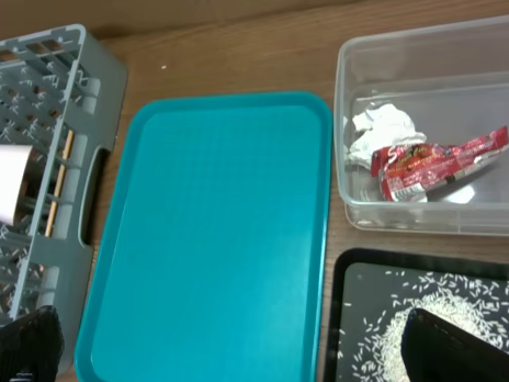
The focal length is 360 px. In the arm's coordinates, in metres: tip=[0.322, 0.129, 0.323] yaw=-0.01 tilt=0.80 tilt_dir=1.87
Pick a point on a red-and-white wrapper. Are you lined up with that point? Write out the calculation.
Red-and-white wrapper: at (415, 168)
Going straight down, the gripper lands at: (318, 320)
Error right in the picture ~ 0.111 m
Error up in the picture ~ 0.149 m
Picture right, in the arm's axes = (cos(yaw), sin(yaw)) = (cos(-0.01), sin(-0.01)) = (1.000, -0.010)
Picture up, in the arm's axes = (-sin(yaw), cos(yaw)) = (0.010, 1.000)
Move = error right * picture right + error up * picture up = 0.111 * (1.000, -0.010) + 0.149 * (0.010, 1.000) = (0.112, 0.148) m
Goal = tip + move = (0.322, 0.129) + (0.112, 0.148) = (0.434, 0.277) m
Distance to move = sqrt(0.112**2 + 0.148**2) = 0.186 m
Lined up (within 0.02 m)? 0.186 >= 0.02, so no
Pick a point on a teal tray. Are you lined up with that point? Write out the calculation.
Teal tray: at (203, 311)
Going straight down, the gripper lands at: (318, 320)
Error right in the picture ~ -0.138 m
Error up in the picture ~ 0.010 m
Picture right, in the arm's axes = (cos(yaw), sin(yaw)) = (cos(-0.01), sin(-0.01)) = (1.000, -0.010)
Picture up, in the arm's axes = (-sin(yaw), cos(yaw)) = (0.010, 1.000)
Move = error right * picture right + error up * picture up = -0.138 * (1.000, -0.010) + 0.010 * (0.010, 1.000) = (-0.138, 0.011) m
Goal = tip + move = (0.322, 0.129) + (-0.138, 0.011) = (0.184, 0.140) m
Distance to move = sqrt((-0.138)**2 + 0.011**2) = 0.138 m
Lined up (within 0.02 m)? 0.138 >= 0.02, so no
